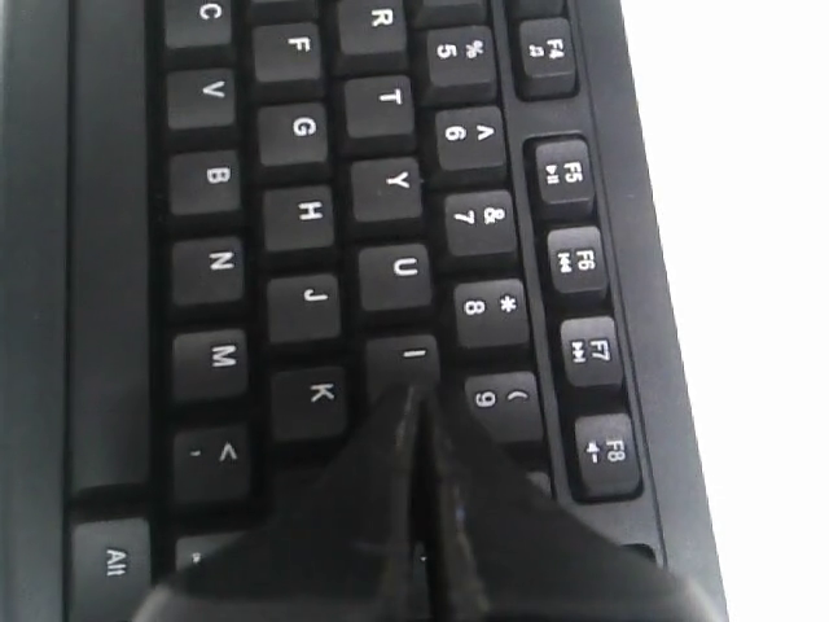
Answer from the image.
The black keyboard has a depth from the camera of 13.5 cm.
